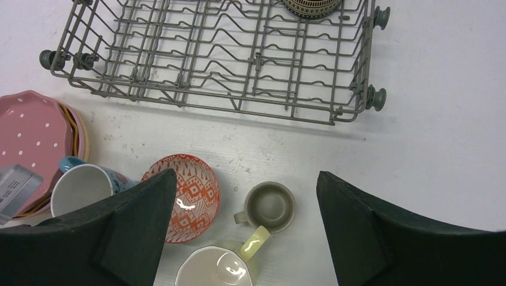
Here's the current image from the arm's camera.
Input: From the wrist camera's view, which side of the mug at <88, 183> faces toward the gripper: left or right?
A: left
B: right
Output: B: right
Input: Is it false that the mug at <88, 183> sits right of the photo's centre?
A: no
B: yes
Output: B: yes
